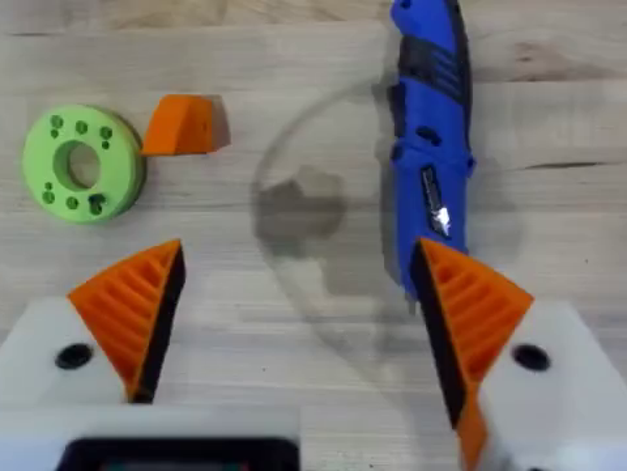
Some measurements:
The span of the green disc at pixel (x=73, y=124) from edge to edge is 9 cm.
